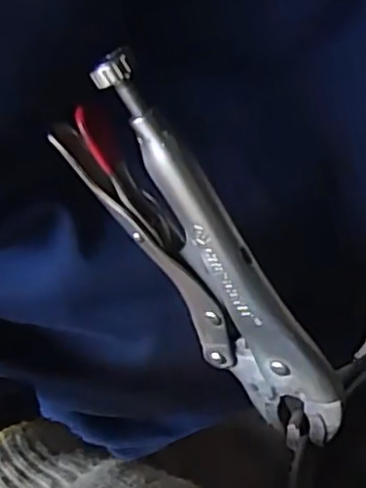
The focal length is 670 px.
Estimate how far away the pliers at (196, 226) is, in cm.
25.7
